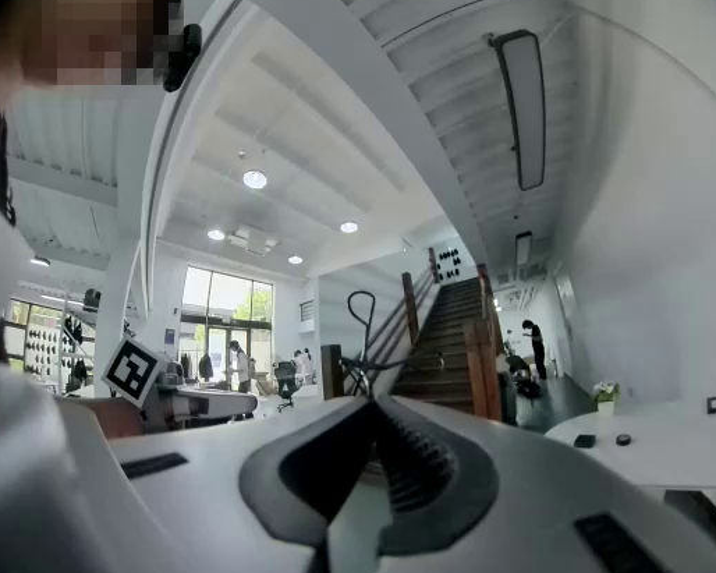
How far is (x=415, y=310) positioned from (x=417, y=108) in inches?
127.80

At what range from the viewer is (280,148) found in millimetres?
4134

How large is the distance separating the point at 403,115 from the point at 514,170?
1.364m

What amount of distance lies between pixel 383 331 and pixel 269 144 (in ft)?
14.910

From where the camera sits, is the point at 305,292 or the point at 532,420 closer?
the point at 532,420

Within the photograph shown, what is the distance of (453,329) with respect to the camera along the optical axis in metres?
3.224

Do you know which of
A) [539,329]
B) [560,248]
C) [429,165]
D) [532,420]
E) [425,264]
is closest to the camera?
[429,165]

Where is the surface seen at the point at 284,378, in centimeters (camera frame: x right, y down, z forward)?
(-165.5, 202.7, 434.9)

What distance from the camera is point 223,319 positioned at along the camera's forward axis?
6275 millimetres

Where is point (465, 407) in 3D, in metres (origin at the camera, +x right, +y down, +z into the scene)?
(1.058, 1.215, 1.736)

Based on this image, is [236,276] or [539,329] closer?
[539,329]

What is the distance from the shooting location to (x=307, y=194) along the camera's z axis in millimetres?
5417

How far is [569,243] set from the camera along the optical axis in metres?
1.935

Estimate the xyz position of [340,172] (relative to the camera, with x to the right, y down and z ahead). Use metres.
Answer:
(-0.470, -2.848, 4.892)

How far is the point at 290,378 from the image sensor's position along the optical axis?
172.38 inches

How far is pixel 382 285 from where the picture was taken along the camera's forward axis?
330.9 cm

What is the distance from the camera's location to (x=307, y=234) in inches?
277.12

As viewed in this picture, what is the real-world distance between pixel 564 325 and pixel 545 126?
3742mm

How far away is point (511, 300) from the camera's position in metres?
4.336

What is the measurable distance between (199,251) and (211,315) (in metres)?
2.304

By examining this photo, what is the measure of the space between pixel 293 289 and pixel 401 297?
5571 mm

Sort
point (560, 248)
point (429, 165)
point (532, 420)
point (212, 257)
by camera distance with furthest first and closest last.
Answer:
point (212, 257) > point (560, 248) > point (532, 420) > point (429, 165)
